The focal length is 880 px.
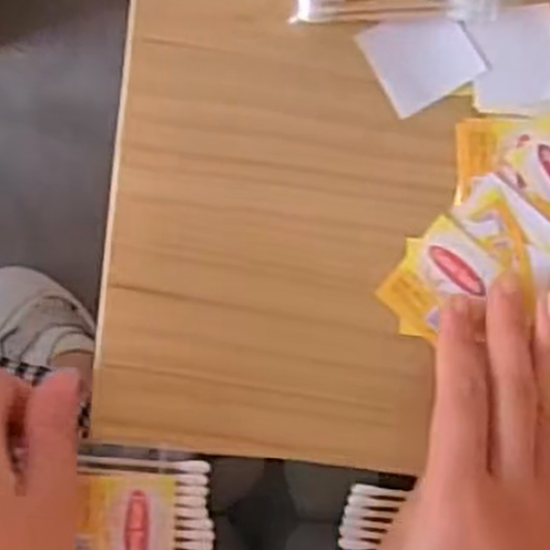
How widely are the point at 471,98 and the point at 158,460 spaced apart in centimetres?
19.6

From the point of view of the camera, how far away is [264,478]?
13.29 inches

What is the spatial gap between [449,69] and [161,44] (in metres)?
0.119

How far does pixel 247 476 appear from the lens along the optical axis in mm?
337

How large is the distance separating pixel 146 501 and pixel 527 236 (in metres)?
0.186

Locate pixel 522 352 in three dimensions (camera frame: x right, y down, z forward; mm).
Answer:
(94, 30, 332)

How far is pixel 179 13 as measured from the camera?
0.369m

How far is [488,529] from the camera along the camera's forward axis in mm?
300

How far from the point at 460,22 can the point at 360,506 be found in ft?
0.666

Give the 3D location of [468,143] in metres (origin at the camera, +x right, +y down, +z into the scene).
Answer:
(0.080, -0.053, 0.370)

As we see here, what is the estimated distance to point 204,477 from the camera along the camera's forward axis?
329 mm

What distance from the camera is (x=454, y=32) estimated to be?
37.9cm

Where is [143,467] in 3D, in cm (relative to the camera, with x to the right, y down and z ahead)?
(-4.9, 7.2, 32.2)

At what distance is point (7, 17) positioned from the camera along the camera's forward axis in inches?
37.11

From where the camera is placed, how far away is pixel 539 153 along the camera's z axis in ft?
1.216

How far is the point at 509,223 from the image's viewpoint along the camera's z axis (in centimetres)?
36.4
